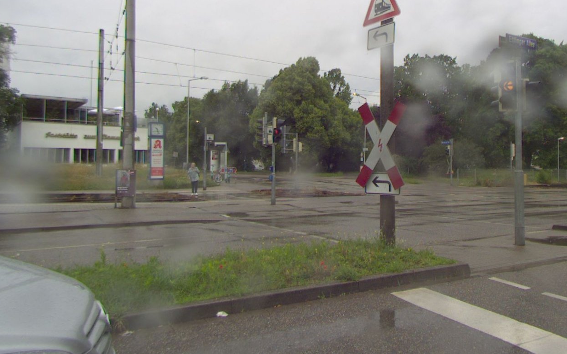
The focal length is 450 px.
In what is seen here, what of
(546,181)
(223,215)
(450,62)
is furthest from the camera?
(450,62)

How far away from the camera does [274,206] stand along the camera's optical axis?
16.2 m

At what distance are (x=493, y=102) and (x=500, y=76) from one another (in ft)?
1.62

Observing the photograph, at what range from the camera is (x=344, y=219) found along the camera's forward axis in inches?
262

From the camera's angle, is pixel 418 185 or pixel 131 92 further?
pixel 131 92

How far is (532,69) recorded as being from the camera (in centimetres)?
4870

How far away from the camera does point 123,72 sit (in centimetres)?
1546

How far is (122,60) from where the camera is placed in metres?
15.5

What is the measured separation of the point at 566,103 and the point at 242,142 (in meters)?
49.7

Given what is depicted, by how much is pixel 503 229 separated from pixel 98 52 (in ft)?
84.6

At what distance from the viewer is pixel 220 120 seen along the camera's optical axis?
76.3m

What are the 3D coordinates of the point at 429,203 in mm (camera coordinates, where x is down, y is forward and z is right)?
(374, 6373, 2110)

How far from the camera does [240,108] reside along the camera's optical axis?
80.0m

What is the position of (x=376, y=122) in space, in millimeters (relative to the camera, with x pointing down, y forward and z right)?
(-800, 6680, 1416)

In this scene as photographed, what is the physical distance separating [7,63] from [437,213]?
73445 millimetres

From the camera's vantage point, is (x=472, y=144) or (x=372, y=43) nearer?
(x=372, y=43)

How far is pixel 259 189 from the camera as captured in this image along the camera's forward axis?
25.3 m

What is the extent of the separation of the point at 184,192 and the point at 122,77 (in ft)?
27.2

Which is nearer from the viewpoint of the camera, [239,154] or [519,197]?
[519,197]

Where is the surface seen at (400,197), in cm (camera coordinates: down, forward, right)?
(29, 647, 171)

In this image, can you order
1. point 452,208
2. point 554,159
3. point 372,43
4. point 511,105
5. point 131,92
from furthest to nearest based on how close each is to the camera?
1. point 554,159
2. point 131,92
3. point 511,105
4. point 372,43
5. point 452,208

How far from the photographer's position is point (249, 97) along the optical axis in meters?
78.9

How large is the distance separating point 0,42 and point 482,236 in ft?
241
